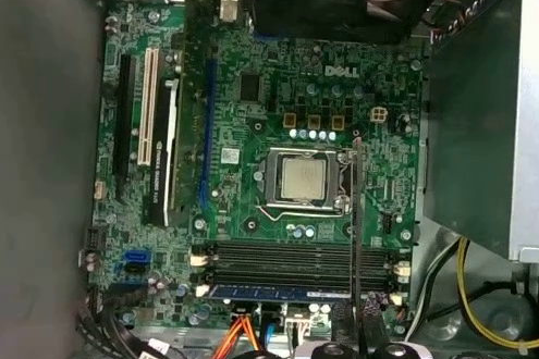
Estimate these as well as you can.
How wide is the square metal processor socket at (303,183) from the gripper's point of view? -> 0.032 m
